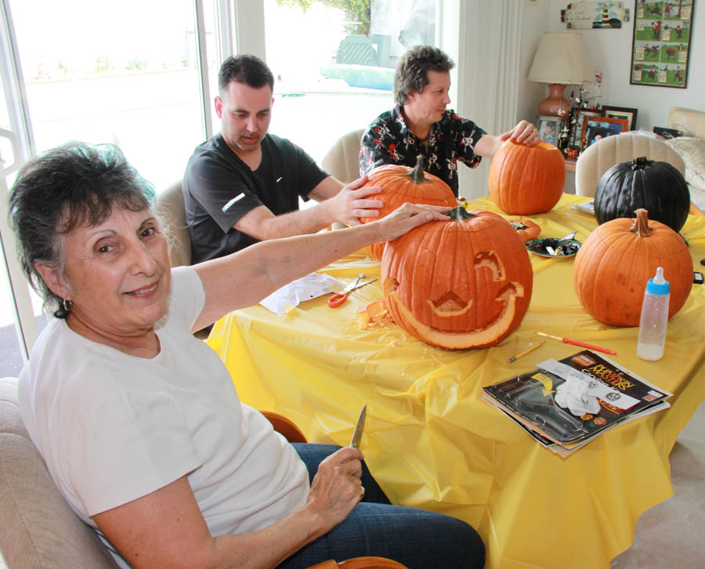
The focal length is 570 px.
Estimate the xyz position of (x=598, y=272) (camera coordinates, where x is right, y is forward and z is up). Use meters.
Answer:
(0.58, 1.35, 0.03)

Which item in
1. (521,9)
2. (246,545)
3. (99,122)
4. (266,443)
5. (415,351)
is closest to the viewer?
(246,545)

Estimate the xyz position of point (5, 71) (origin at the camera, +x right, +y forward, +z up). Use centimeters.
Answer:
(-124, 203, 76)

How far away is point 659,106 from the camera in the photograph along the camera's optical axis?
406 cm

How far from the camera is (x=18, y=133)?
82.8 inches

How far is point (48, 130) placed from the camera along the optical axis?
7.34ft

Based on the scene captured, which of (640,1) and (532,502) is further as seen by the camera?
(640,1)

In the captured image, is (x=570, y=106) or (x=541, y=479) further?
(x=570, y=106)

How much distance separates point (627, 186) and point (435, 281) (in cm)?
89

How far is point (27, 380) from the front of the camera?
890 mm

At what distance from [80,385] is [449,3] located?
3604 millimetres

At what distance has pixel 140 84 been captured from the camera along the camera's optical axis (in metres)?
2.61

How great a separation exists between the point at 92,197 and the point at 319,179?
1.44 m

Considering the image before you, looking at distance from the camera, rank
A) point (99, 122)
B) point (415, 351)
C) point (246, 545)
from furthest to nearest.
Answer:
point (99, 122) > point (415, 351) > point (246, 545)

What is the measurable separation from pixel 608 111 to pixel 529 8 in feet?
3.11

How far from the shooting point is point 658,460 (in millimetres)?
1035

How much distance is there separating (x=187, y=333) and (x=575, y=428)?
727 millimetres

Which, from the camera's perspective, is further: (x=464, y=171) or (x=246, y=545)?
(x=464, y=171)

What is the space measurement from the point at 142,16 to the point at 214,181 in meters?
1.20

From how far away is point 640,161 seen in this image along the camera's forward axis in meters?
1.79

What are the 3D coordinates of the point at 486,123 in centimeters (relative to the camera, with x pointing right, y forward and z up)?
(95, 404, 114)

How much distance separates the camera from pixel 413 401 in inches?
46.1

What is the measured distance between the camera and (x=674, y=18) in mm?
3812
